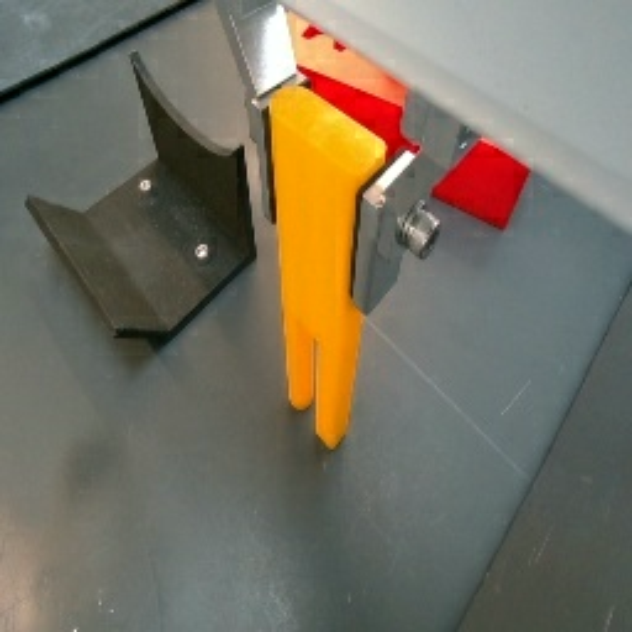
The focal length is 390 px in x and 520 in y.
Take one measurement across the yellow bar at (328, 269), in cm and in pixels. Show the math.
Real size ≈ 14.5 cm
Opposite edges: (328, 104), (328, 445)
Apparent size = 445 - 104 = 341 px
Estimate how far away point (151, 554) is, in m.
0.202
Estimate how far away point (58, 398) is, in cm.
24.0
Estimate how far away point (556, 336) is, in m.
0.260
